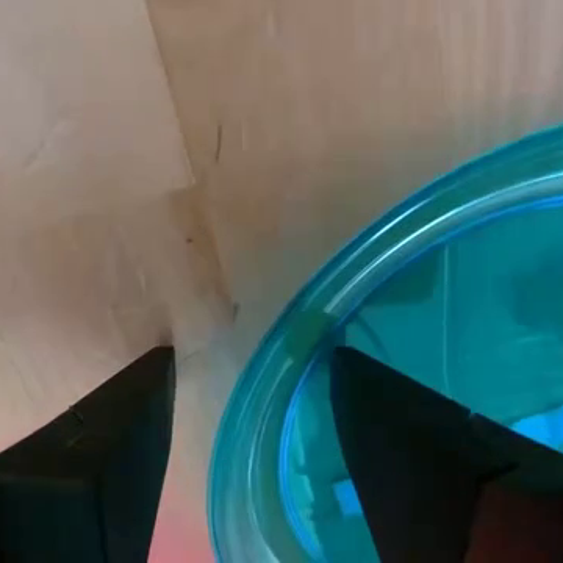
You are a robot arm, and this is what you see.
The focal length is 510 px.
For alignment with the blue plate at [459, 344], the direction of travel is right.
